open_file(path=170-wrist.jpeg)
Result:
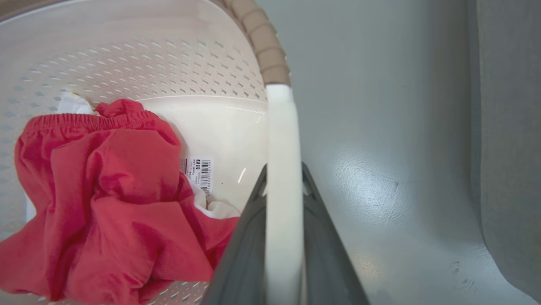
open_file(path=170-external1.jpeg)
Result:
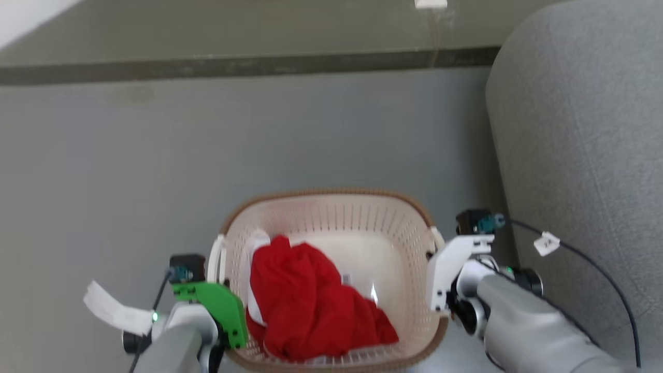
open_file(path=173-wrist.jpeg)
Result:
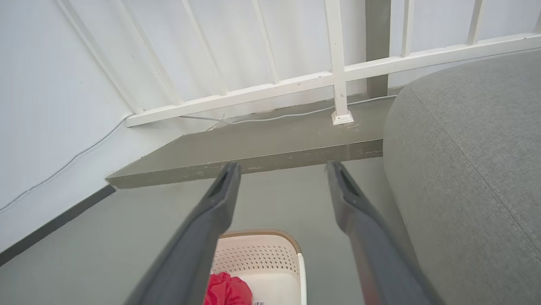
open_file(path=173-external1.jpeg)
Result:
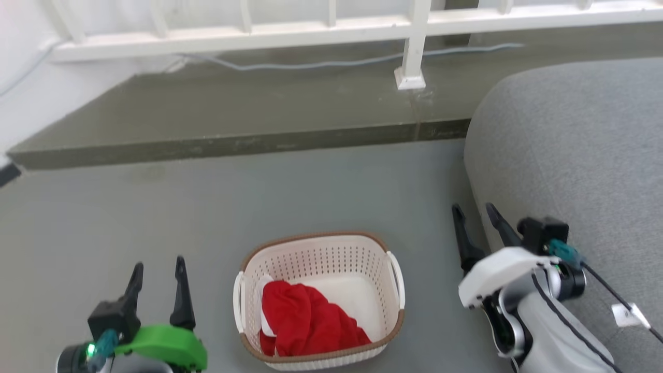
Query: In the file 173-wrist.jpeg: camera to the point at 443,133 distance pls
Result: 288 mm
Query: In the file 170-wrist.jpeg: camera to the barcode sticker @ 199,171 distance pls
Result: 234 mm
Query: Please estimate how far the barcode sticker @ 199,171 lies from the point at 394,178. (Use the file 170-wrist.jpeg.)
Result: 279 mm
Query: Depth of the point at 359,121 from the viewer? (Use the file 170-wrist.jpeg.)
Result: 346 mm
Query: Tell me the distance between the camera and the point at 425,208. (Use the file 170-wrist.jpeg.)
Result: 312 mm
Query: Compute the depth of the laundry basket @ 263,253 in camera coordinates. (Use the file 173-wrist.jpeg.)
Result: 475 mm
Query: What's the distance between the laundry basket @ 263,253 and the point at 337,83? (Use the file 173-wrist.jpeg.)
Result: 552 mm
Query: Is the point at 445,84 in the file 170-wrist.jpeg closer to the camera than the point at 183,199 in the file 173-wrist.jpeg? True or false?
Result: true
